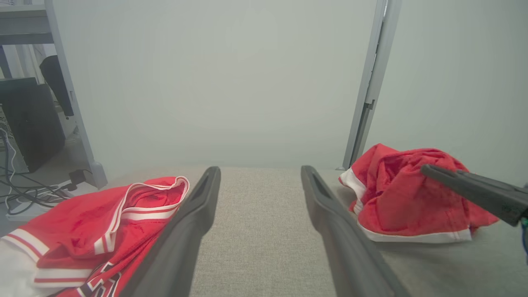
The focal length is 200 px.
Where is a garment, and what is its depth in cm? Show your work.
Position in the image: (409, 209)
Endpoints: (417, 242), (420, 149)
Size in the image = sqrt((420 - 417)**2 + (242 - 149)**2) = 93 px
Physical size ~ 11.4 cm
Depth = focal length * physical size / size in the image = 200 * 11.4 / 93 = 24.5 cm
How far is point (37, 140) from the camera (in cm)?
115.2
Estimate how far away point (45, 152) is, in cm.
122.3
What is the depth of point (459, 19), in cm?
58.3
